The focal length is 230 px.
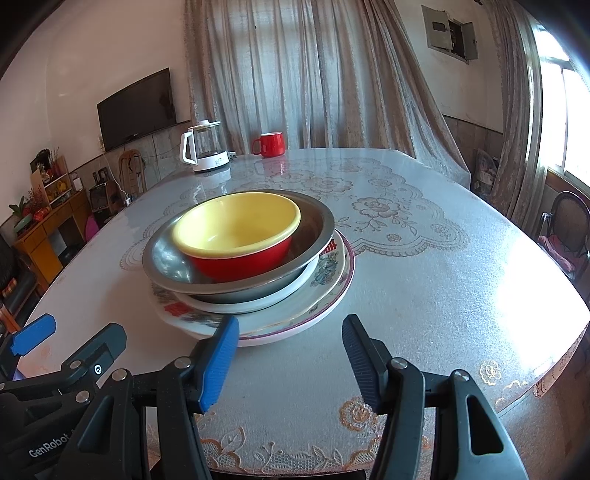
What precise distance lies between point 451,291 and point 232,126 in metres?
2.00

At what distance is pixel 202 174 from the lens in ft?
2.23

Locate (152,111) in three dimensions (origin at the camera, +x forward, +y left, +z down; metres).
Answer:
(1.522, 1.300, -1.384)

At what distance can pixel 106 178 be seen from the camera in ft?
5.93

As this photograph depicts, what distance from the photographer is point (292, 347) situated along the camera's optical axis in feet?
0.56

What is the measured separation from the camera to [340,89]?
1.45m

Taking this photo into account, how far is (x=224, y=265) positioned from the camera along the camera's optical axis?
0.16 m

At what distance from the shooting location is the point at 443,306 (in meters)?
0.19

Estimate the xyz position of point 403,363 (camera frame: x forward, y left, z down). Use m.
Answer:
(0.071, -0.043, 0.040)

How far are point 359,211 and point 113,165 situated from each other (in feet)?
8.70

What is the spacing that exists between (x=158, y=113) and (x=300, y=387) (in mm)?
2369

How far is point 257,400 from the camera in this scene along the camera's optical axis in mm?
138

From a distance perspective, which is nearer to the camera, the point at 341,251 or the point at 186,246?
the point at 186,246

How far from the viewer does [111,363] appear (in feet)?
0.27

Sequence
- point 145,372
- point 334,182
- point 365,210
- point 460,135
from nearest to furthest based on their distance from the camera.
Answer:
point 145,372
point 365,210
point 334,182
point 460,135

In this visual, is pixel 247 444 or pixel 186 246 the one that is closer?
pixel 247 444

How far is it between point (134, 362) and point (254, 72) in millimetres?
2010
